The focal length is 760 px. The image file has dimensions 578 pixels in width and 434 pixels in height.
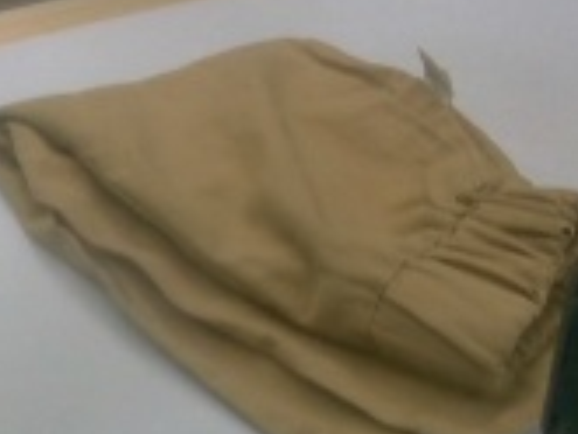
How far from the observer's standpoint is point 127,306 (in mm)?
251

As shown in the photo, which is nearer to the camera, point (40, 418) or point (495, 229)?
point (40, 418)

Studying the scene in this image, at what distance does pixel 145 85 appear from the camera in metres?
0.354

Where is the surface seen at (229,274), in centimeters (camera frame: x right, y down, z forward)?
(-2.1, 1.9, 25.6)

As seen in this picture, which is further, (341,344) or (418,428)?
(341,344)

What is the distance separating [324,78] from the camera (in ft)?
1.213

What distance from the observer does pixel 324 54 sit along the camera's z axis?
1.280 feet

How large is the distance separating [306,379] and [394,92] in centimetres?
15.9

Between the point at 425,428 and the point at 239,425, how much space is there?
0.168 ft

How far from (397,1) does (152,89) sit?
9.33 inches

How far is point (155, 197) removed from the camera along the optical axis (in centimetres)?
27.5

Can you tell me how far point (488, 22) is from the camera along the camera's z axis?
51.5 centimetres

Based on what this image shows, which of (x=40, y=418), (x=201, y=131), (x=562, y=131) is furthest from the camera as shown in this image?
(x=562, y=131)

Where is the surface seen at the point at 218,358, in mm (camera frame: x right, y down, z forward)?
(-22, 45, 240)

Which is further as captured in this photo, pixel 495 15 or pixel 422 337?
pixel 495 15

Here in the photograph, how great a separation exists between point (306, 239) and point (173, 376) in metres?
0.062

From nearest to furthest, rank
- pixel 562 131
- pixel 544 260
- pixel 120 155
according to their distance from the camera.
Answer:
pixel 544 260, pixel 120 155, pixel 562 131

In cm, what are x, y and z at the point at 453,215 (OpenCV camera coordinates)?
(5.3, 0.0, 27.7)

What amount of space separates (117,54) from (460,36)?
0.678 feet

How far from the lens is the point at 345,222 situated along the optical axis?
268mm

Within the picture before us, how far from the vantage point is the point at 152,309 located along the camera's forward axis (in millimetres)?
251

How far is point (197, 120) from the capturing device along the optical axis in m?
0.327
